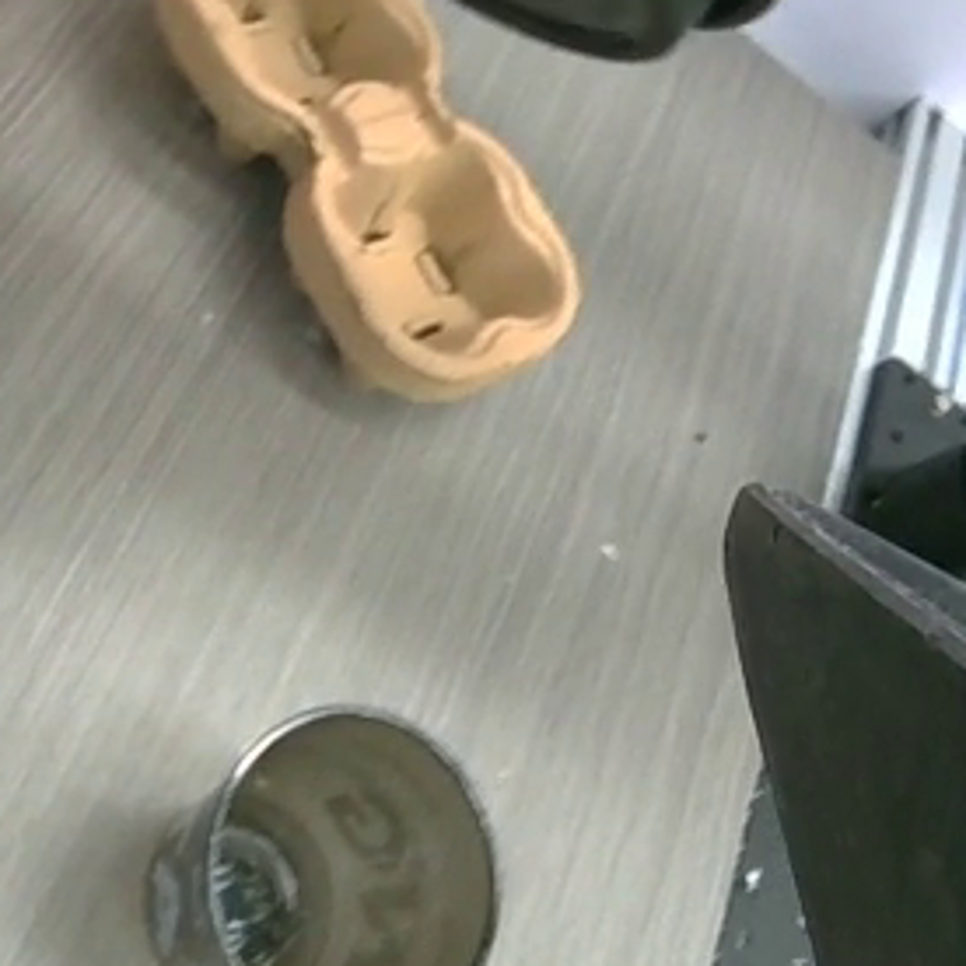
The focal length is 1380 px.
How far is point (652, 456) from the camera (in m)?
0.611
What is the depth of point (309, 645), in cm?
49.3
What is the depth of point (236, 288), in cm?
54.5
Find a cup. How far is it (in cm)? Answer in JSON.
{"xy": [323, 901], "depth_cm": 44.3}
